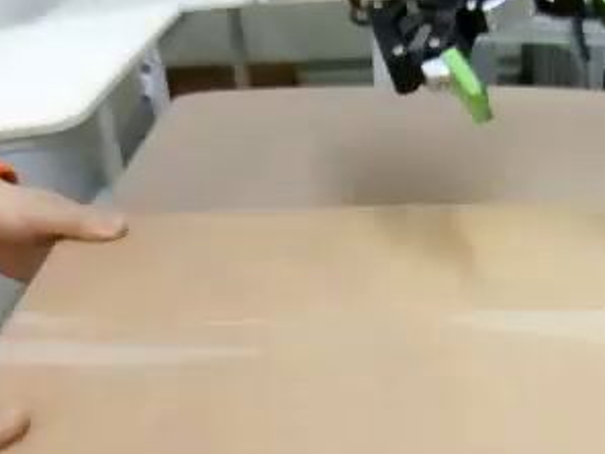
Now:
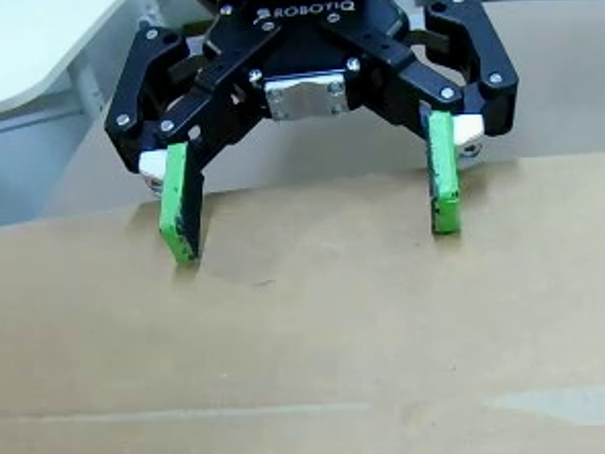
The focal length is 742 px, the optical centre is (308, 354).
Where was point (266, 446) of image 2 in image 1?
[320, 340]
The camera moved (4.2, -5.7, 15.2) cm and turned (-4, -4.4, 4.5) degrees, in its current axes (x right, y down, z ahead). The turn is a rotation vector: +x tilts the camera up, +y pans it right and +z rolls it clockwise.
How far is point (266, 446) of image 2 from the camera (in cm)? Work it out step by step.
Match in image 1: (320, 340)
Lens distortion: small
Corrected for the turn = (320, 340) rotated by (4, 4.4, -4.5) degrees = (374, 285)
Shift in y = 285 − 446 = -161 px
Pixels from centre = 285 − 354 = -69 px
Depth = (focal length × move down − pixels from centre × move ahead) / shift = (742 × (-5.7) − (-69) × 15.2) / (-161) = (-4229.4 − (-1048.8)) / (-161) = -3180.6 / (-161) = 19.8 cm
